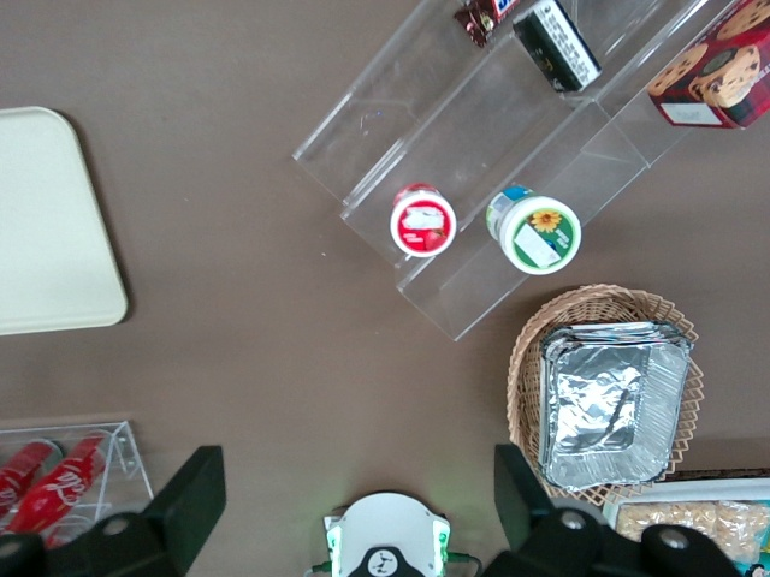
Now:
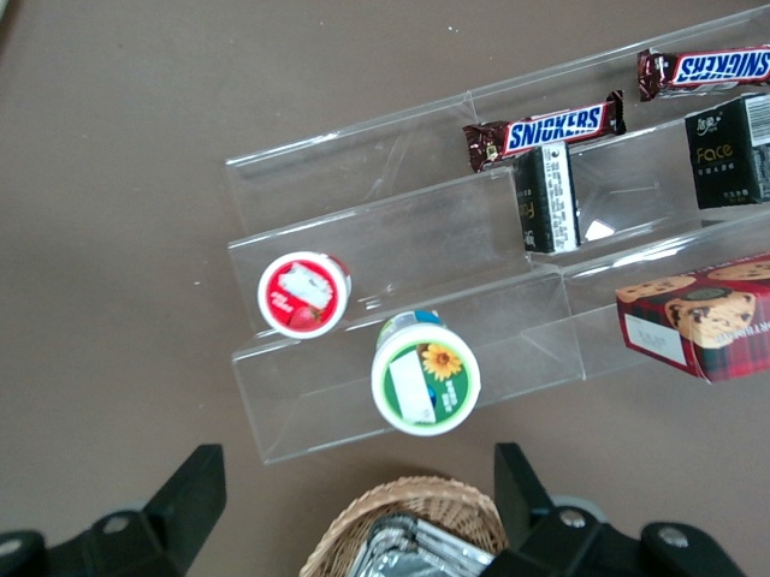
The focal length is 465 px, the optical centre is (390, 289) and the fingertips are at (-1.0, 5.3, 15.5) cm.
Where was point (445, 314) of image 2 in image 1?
[524, 180]
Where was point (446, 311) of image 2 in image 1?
[524, 178]
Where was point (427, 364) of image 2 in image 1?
[538, 227]
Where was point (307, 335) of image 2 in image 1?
[441, 249]
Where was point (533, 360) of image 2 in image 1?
[604, 175]
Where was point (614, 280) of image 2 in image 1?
[640, 76]
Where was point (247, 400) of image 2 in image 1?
[421, 310]
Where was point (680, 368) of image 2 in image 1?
[718, 127]
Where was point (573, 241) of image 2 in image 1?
[593, 69]
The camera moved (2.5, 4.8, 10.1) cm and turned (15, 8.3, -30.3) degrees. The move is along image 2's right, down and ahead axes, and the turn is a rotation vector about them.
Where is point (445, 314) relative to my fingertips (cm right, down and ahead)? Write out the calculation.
In image 1: (524, 180)
Lens distortion: small
Corrected for the turn = (524, 180) rotated by (-15, -8.3, 30.3) degrees = (459, 361)
Disparity in y = 361 − 314 = 47 px
Pixels from centre = 361 − 289 = 72 px
Depth = (focal length × move down − pixels from centre × move ahead) ÷ disparity = (465 × 4.8 − 72 × 10.1) ÷ 47 = (2232 − 727.2) ÷ 47 = 1504.8 ÷ 47 = 32.0 cm
Right of the camera = (x − centre x) × depth ÷ focal length = (445 − 390) × 32.0 ÷ 465 = 3.8 cm
Down from the camera = (y − centre y) × depth ÷ focal length = (314 − 289) × 32.0 ÷ 465 = 1.7 cm
Offset = (right, down, depth) − fingertips = (3.8, 1.7, 32.0) − (-1.0, 5.3, 15.5) = (4.8, -3.6, 16.5) cm
Would the fingertips close on that exact spot? no
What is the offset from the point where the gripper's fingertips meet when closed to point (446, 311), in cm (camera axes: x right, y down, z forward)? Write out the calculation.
In image 1: (524, 178)
Lens distortion: small
Corrected for the turn = (524, 178) rotated by (-15, -8.3, 30.3) degrees = (460, 360)
Disparity in y = 360 − 311 = 49 px
Pixels from centre = 360 − 289 = 71 px
Depth = (focal length × move down − pixels from centre × move ahead) ÷ disparity = (465 × 4.8 − 71 × 10.1) ÷ 49 = (2232 − 717.1) ÷ 49 = 1514.9 ÷ 49 = 30.9 cm
Right of the camera = (x − centre x) × depth ÷ focal length = (446 − 390) × 30.9 ÷ 465 = 3.7 cm
Down from the camera = (y − centre y) × depth ÷ focal length = (311 − 289) × 30.9 ÷ 465 = 1.5 cm
Offset = (right, down, depth) − fingertips = (3.7, 1.5, 30.9) − (-1.0, 5.3, 15.5) = (4.7, -3.8, 15.4) cm
Would the fingertips close on that exact spot? no
